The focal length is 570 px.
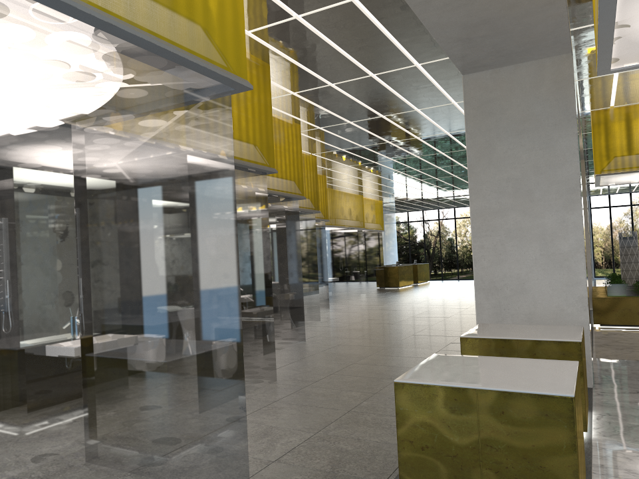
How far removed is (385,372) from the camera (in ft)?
37.4

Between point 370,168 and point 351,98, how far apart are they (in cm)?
1126

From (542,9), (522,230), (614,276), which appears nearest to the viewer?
(542,9)

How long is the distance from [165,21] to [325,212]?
21.6 meters

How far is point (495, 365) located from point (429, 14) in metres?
4.70

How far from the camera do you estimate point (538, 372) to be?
18.2 ft

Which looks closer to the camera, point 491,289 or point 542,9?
point 542,9

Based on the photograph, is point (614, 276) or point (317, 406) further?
point (614, 276)

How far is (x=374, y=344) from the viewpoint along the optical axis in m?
15.0

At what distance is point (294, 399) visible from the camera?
9.15 m

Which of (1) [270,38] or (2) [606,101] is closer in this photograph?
(1) [270,38]

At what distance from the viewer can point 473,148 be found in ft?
35.9

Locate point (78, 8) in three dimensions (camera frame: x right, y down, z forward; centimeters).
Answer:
(-148, -145, 333)

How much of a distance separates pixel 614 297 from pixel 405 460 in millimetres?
14393

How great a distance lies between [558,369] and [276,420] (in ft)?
12.3

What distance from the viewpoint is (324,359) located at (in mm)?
12807

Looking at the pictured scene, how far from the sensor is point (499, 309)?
10747mm

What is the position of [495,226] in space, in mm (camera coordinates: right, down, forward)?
(2912, -220, 10792)

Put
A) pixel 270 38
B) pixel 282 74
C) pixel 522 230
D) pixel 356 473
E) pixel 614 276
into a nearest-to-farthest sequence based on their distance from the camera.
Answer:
pixel 356 473 → pixel 270 38 → pixel 522 230 → pixel 282 74 → pixel 614 276

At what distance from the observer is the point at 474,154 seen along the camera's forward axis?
10.9m

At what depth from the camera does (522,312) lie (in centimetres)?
1061

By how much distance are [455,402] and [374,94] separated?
9769 millimetres

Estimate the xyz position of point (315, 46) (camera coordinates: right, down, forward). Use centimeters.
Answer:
(-9, -334, 1015)
